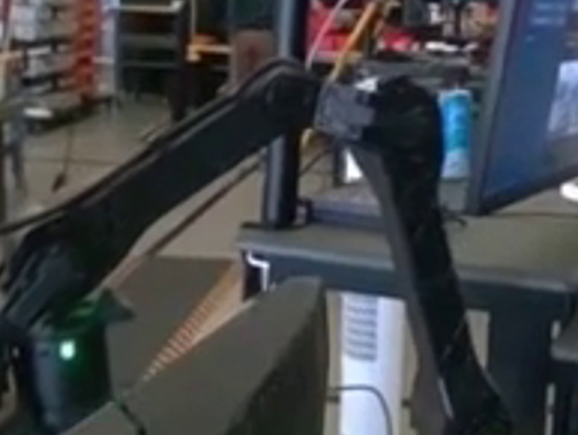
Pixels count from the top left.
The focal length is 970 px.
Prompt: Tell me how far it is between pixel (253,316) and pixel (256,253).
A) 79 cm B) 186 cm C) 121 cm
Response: C) 121 cm

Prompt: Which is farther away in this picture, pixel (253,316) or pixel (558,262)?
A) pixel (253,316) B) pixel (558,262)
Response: B) pixel (558,262)

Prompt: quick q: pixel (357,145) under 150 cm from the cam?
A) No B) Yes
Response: B) Yes

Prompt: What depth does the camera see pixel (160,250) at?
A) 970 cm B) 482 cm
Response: B) 482 cm

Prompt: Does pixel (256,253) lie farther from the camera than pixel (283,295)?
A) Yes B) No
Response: A) Yes

